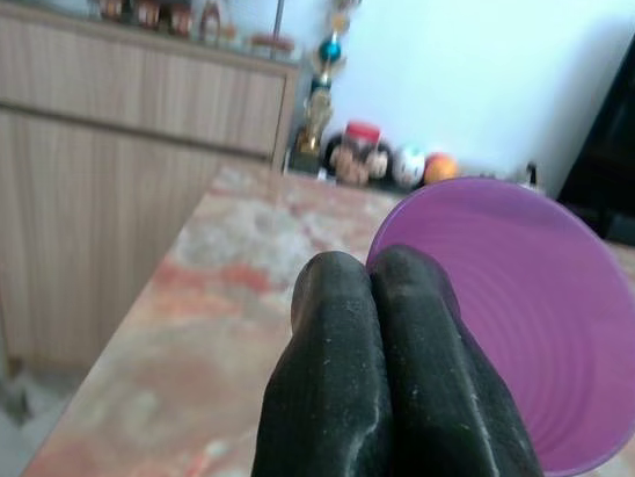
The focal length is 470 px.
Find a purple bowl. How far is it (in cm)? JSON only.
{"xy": [548, 308], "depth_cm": 13.7}
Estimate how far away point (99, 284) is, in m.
1.03
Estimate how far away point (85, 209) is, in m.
0.95
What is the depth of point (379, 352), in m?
0.07
